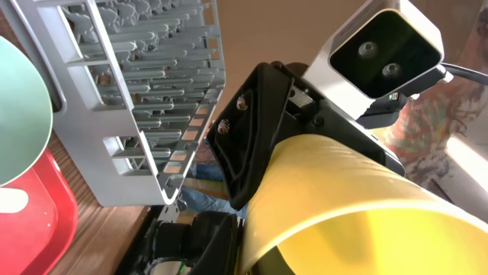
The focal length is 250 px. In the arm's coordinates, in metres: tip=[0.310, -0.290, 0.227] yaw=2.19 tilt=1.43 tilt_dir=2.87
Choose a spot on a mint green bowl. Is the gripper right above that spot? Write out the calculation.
Mint green bowl: pixel (26, 110)
Spot straight below the gripper: (241, 225)
Offset right in the image ≈ 0.074 m, ignoring height (the point only appears left of the landing spot because of the viewpoint)
Offset up in the image ≈ 0.082 m
Image right, in the arm's axes = (cos(yaw), sin(yaw)) = (cos(2.19), sin(2.19)) = (-0.580, 0.814)
Image up, in the arm's axes = (-sin(yaw), cos(yaw)) = (-0.814, -0.580)
Move = offset right × image right + offset up × image up = 0.074 × (-0.580, 0.814) + 0.082 × (-0.814, -0.580) = (-0.110, 0.013) m
Target = tip + move = (0.310, -0.290) + (-0.110, 0.013) = (0.200, -0.277) m
Length of the move = √((-0.110)² + 0.013²) = 0.111 m
Lined up (within 0.02 m)? 0.111 ≥ 0.02, so no
